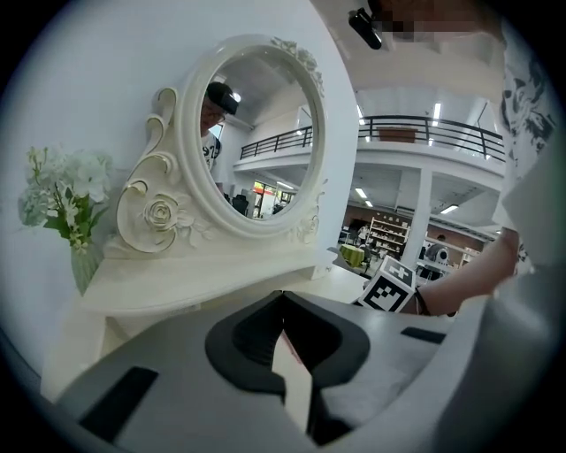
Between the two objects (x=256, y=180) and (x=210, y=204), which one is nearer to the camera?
(x=210, y=204)

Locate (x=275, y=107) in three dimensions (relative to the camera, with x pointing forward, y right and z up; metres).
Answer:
(3.458, -0.205, 3.847)

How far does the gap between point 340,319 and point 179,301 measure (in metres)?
0.199

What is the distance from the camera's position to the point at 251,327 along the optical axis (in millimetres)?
68

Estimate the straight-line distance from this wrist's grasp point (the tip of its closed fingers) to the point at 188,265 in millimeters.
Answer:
231

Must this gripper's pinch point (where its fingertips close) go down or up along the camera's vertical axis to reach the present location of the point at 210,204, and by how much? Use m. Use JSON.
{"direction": "up", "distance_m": 0.099}

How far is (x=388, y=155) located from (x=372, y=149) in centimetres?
36.1

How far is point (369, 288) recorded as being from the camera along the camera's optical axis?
178mm

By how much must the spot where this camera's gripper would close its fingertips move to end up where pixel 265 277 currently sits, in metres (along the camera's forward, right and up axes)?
(0.172, -0.043, -0.057)

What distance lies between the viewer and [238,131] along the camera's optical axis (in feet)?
14.620

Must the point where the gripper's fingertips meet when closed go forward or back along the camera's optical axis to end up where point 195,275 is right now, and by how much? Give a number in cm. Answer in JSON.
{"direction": "forward", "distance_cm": 10.1}

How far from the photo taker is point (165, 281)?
0.167 m

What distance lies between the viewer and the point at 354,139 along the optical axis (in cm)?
87.9

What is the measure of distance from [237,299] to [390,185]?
4.619 meters

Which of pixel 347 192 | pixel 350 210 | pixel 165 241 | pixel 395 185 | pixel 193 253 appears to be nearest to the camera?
pixel 165 241

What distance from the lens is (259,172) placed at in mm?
4708

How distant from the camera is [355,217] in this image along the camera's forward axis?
537.9cm

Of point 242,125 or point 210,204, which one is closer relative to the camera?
point 210,204

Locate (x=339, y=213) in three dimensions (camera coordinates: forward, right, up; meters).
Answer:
(0.918, 0.412, 0.096)

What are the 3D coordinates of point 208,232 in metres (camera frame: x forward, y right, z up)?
(0.279, -0.165, -0.012)

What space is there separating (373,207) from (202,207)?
649.7 cm

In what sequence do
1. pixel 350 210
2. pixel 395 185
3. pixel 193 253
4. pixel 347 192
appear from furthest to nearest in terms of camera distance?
pixel 350 210 > pixel 395 185 > pixel 347 192 > pixel 193 253

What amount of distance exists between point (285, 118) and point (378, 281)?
5250 mm

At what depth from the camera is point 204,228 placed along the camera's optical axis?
271 mm

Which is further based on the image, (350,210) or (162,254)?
(350,210)

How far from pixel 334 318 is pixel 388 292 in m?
0.168

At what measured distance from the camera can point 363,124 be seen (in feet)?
8.290
